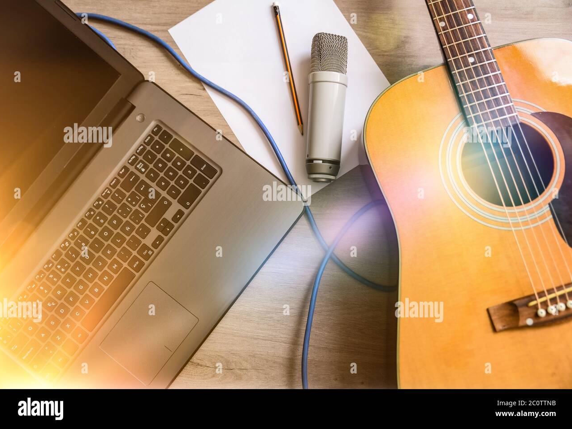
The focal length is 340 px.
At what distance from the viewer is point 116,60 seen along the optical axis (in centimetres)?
54

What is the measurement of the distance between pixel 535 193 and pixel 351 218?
294 mm

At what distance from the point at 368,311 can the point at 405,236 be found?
0.55 feet

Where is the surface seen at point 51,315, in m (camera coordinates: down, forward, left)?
(0.15, 0.52, 0.35)

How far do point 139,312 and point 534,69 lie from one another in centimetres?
76

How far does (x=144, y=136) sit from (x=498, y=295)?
0.62 metres

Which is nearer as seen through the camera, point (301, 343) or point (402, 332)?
point (402, 332)

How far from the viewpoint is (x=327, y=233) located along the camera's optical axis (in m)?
0.64

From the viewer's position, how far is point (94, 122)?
54cm

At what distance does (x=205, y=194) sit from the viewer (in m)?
0.55

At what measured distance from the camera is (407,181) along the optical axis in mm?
547

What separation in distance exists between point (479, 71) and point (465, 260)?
0.31 m

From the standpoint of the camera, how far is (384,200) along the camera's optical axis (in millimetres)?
549

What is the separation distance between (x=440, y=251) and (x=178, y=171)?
433 mm

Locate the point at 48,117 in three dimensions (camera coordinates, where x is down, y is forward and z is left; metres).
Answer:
(-0.15, 0.53, 0.36)

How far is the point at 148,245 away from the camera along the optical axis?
54 centimetres

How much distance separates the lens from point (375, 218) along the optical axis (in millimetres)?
639

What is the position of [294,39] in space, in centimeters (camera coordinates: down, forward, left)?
(-34, 67, -2)

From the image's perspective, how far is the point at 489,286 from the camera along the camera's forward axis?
53 centimetres
